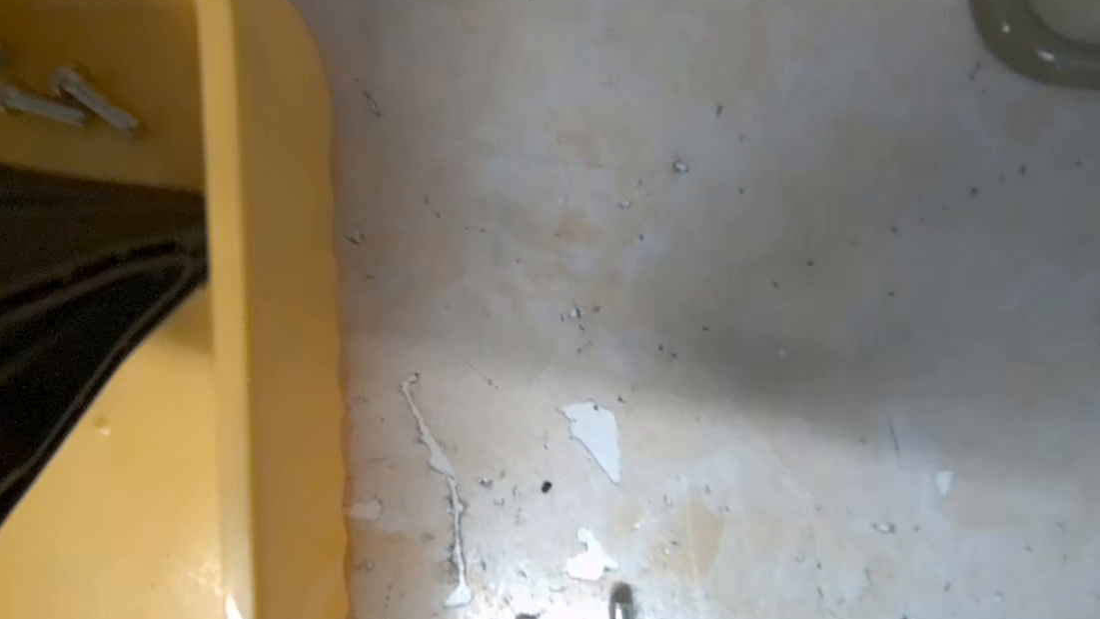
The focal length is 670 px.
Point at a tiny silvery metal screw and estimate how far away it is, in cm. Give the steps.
Position in the image: (73, 86)
Opposite edges: (54, 74), (137, 121)
Size in the image = √((137 − 54)² + (121 − 74)²) = 95 px
Physical size ≈ 2.5 cm
Distance from the camera = focal length × physical size ÷ size in the image = 670 × 2.5 ÷ 95 = 17.6 cm
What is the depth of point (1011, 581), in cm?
15.1
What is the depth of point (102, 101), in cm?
17.4
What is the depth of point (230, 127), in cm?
10.2
